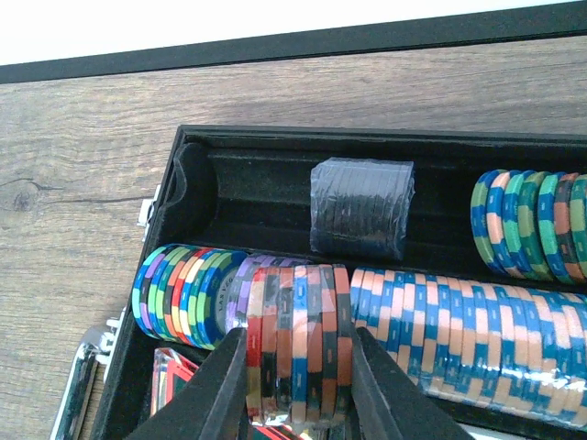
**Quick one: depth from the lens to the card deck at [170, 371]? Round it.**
That's 13 cm.

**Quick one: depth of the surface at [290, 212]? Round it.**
That's 17 cm.

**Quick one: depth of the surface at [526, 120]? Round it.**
That's 16 cm.

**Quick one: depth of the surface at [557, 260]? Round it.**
That's 11 cm.

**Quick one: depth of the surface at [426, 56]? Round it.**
That's 19 cm.

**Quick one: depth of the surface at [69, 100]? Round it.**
That's 24 cm.

